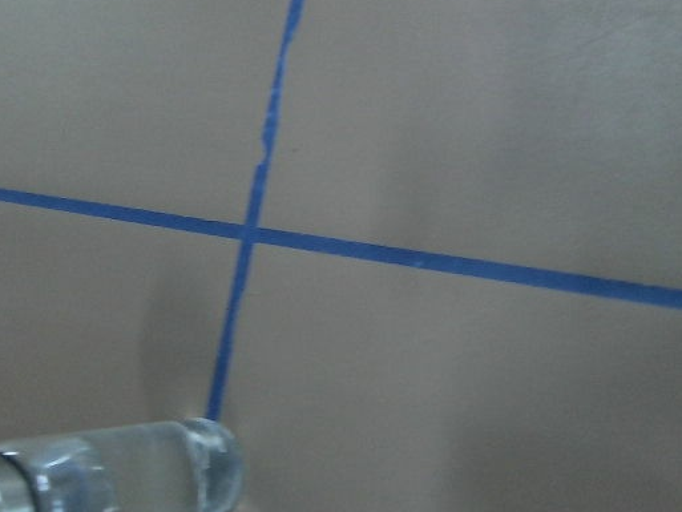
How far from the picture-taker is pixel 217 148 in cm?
39.3

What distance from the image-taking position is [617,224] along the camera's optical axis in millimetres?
319

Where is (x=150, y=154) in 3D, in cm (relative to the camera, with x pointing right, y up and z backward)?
(-12.6, 6.7, -40.8)

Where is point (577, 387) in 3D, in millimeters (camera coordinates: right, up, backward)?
(123, -68, -317)

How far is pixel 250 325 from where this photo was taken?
37.4cm

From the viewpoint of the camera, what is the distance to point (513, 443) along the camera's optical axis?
12.73 inches

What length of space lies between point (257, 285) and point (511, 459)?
175 millimetres

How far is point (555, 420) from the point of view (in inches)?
12.54

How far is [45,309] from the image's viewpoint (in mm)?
420

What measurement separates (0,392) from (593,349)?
0.38 metres

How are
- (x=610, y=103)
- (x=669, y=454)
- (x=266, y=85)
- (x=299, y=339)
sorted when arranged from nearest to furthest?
(x=669, y=454) → (x=610, y=103) → (x=299, y=339) → (x=266, y=85)

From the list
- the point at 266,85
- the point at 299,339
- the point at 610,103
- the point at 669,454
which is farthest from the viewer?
the point at 266,85

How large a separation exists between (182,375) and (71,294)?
10.1cm

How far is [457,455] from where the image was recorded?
1.086ft

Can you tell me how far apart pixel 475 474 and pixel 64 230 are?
30.7cm

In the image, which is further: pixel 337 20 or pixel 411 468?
pixel 337 20

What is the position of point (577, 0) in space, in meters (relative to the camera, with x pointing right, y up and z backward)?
(0.132, 0.143, -0.337)

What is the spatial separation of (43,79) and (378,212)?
269mm

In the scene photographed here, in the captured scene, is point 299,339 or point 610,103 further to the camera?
point 299,339

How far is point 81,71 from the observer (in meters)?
0.43

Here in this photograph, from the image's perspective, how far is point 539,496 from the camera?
1.041 ft

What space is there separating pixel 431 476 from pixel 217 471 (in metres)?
0.12
